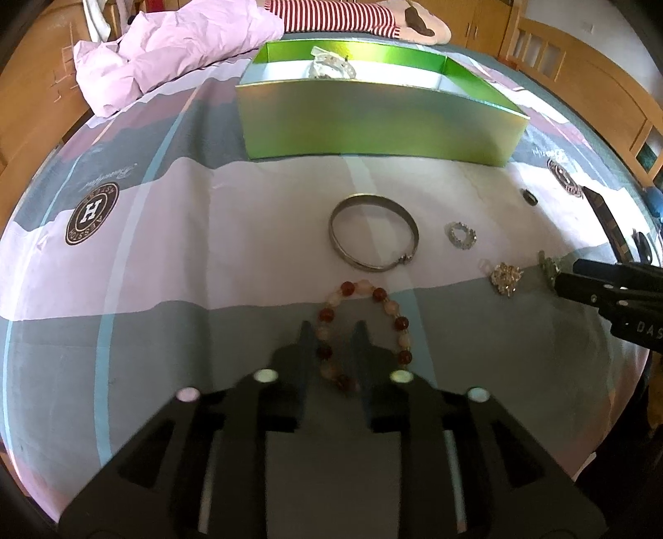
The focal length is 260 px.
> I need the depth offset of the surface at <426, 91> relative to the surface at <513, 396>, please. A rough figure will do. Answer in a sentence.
The depth gap between the surface at <513, 396> and the farther surface at <426, 91> is 46 mm.
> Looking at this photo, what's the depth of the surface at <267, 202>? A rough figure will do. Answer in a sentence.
Seen from the camera, the surface at <267, 202> lies at a depth of 178 mm.
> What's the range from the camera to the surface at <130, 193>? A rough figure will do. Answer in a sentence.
The estimated depth of the surface at <130, 193> from the camera is 182 mm.
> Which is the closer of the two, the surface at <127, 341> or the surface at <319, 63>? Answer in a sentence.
Between the surface at <127, 341> and the surface at <319, 63>, the one more in the foreground is the surface at <127, 341>.
